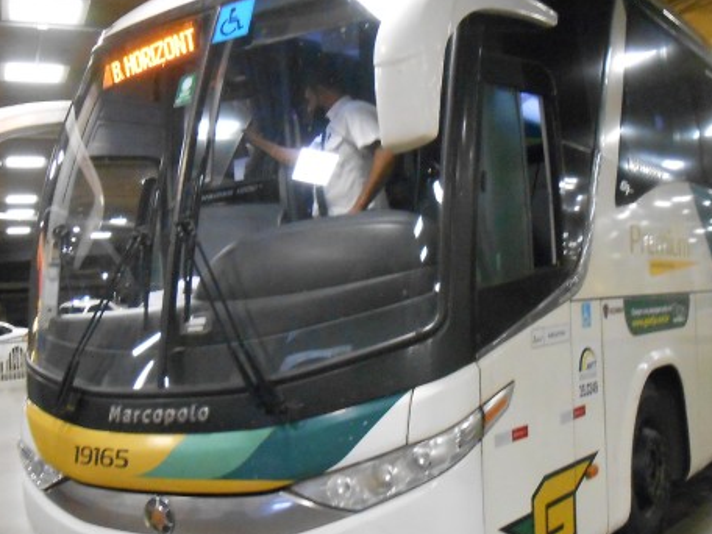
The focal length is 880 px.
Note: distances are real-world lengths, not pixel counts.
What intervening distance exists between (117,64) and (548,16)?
2.37 meters

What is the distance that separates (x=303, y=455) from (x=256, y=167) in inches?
63.4

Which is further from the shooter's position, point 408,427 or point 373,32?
point 373,32

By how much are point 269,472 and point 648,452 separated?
2.85 metres

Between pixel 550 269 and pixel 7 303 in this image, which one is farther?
pixel 7 303

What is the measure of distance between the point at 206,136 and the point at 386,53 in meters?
1.28

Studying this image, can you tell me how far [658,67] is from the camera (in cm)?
566

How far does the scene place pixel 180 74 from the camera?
14.1 feet

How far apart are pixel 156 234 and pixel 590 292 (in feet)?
7.04

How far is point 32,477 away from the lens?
14.0 feet

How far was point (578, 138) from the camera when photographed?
4.44 m

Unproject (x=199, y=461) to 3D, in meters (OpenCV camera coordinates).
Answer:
(-0.62, 0.77, 3.50)

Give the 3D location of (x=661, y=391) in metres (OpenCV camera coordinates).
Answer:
(1.96, 0.80, 5.53)

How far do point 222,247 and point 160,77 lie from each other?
3.53 feet

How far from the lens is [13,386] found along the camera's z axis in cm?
1934

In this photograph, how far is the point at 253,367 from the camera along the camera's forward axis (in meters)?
3.45

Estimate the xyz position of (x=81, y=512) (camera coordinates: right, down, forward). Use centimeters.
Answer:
(-120, 108, 390)

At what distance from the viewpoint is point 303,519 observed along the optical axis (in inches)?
131

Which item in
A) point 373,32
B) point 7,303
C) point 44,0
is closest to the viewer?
point 373,32

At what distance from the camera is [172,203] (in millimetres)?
3948

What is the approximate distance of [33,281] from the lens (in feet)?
16.0

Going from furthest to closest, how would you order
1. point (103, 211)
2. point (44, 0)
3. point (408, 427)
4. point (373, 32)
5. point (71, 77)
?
point (71, 77) > point (44, 0) > point (103, 211) > point (373, 32) > point (408, 427)
